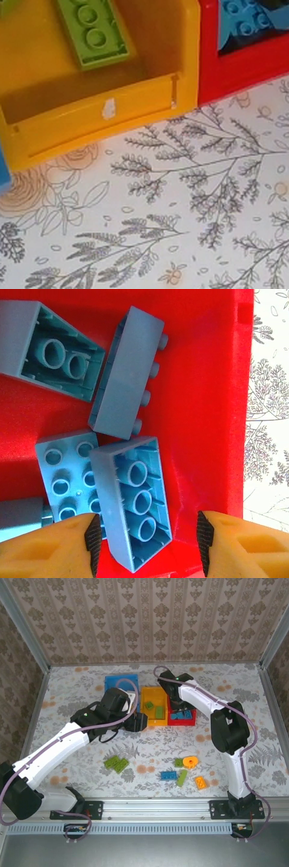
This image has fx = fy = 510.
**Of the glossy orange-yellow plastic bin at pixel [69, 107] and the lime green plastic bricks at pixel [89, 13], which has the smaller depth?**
The glossy orange-yellow plastic bin.

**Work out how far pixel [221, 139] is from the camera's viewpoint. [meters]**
0.34 m.

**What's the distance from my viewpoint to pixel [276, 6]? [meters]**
0.25 m.

